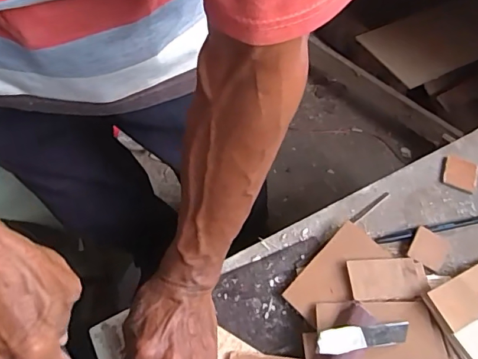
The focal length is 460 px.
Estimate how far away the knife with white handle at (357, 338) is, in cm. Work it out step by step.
Edges: (316, 343), (408, 330)
Actual size ≈ 8.5 cm
Size in the image = √((408 − 316)² + (343 − 330)²) = 93 px
Depth = focal length × actual size / size in the image = 460 × 8.5 / 93 = 42.0 cm
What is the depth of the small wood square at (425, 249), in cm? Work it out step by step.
Edges: (412, 240), (446, 260)
Actual size ≈ 4.4 cm
Size in the image = √((446 − 412)² + (260 − 240)²) = 39 px
Depth = focal length × actual size / size in the image = 460 × 4.4 / 39 = 51.9 cm
